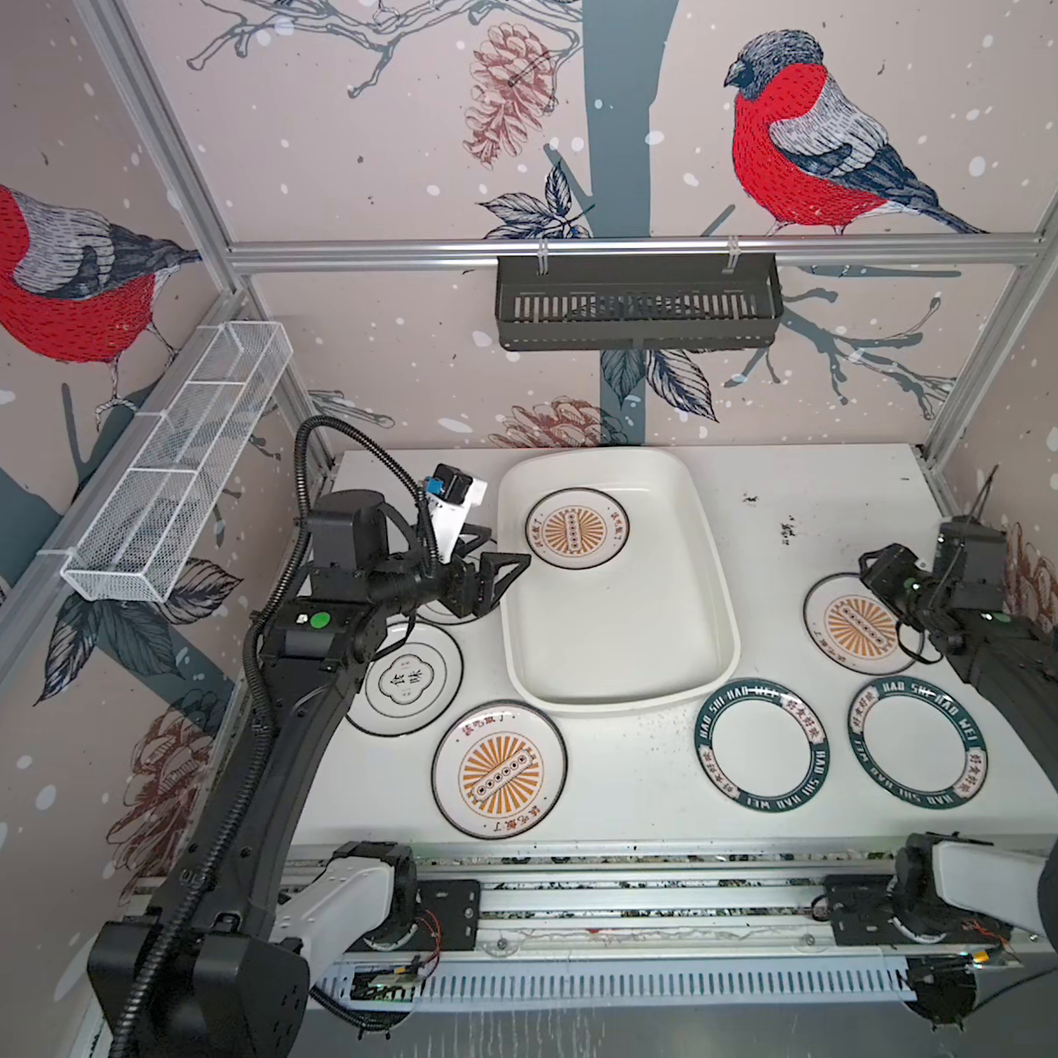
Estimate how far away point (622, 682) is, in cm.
93.1
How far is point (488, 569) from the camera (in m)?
0.65
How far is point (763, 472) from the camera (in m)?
1.20
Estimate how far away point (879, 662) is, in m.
0.95
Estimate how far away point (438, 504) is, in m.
0.62
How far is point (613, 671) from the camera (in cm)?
92.6
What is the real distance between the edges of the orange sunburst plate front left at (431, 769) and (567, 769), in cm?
18.2
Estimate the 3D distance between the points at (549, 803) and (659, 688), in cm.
22.3
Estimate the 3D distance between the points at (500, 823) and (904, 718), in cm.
56.9
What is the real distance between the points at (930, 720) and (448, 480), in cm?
74.4
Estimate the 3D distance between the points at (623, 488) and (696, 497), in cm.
15.8
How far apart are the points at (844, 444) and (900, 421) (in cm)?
10.8
